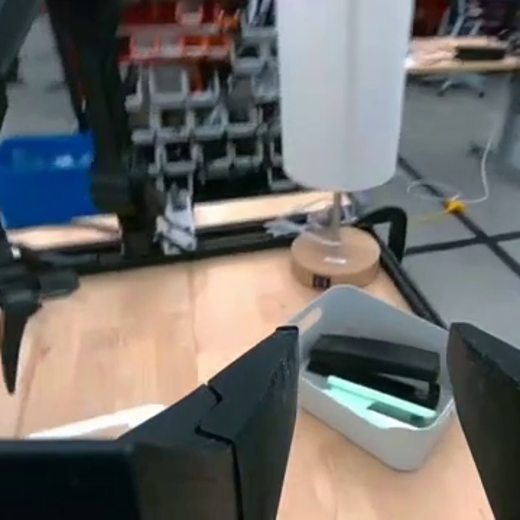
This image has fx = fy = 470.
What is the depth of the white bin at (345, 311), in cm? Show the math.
Physical span ≈ 15.2 cm
Opposite edges: (332, 428), (409, 314)
Span in the image = √((409 − 332)² + (428 − 314)²) = 138 px
Distance from the camera = focal length × physical span / span in the image = 470 × 15.2 / 138 = 51.8 cm
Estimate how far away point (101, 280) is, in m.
0.707
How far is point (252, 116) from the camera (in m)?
2.299
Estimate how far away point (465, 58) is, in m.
2.491
